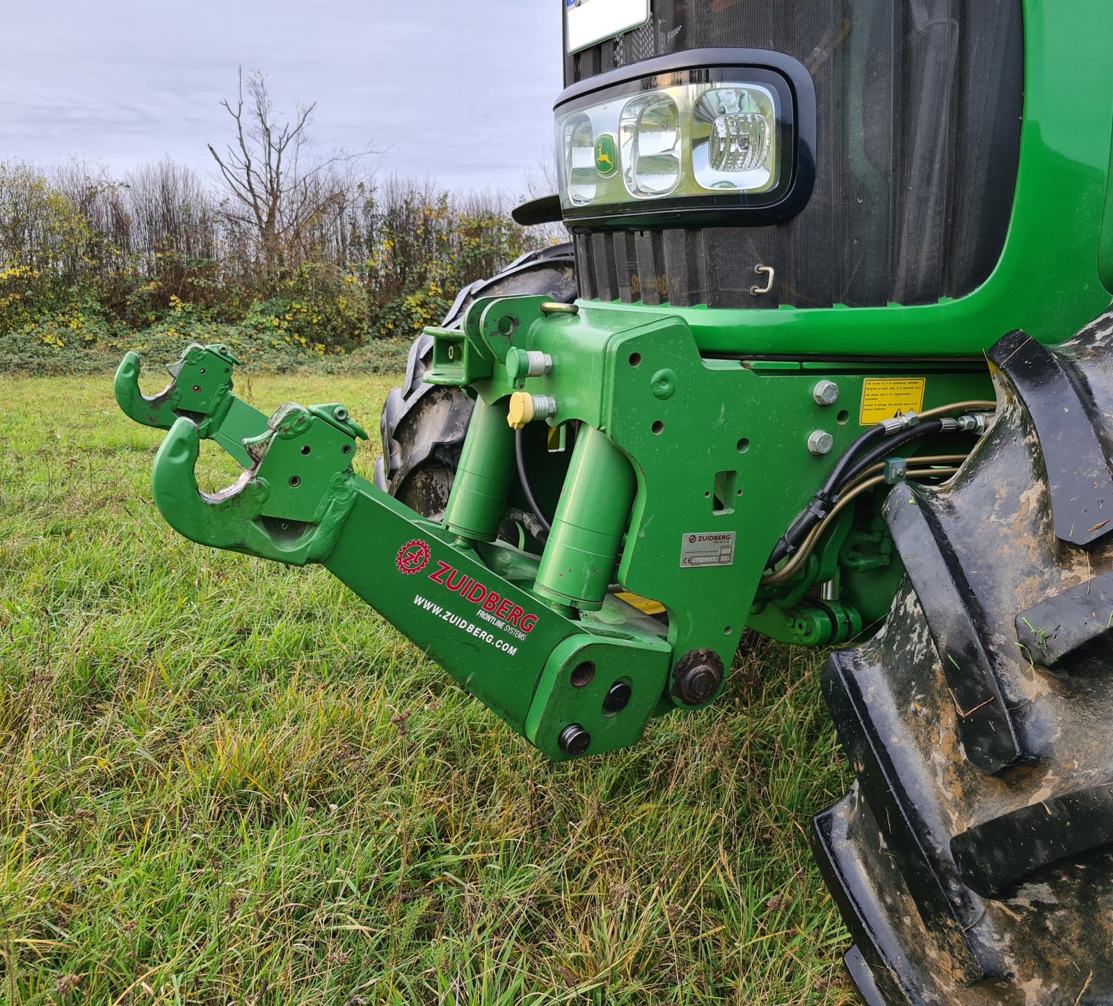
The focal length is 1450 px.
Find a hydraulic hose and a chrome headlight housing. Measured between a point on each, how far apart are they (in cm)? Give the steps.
Hydraulic hose: at (864, 460), depth ≈ 209.3 cm
Chrome headlight housing: at (689, 142), depth ≈ 200.8 cm
Offset across the image ≈ 50.7 cm
Depth offset = 209.3 - 200.8 = 8.5 cm
Straight-line distance = √(offset across the image² + depth offset²) = √(50.7² + 8.5²) = 51.4 cm
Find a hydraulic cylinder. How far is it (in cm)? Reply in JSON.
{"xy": [587, 523], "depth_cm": 203.2}
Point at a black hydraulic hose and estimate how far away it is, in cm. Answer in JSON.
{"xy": [823, 497], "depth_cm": 207.9}
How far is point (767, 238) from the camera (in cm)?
203.9
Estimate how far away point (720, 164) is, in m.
2.011
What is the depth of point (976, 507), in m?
1.729
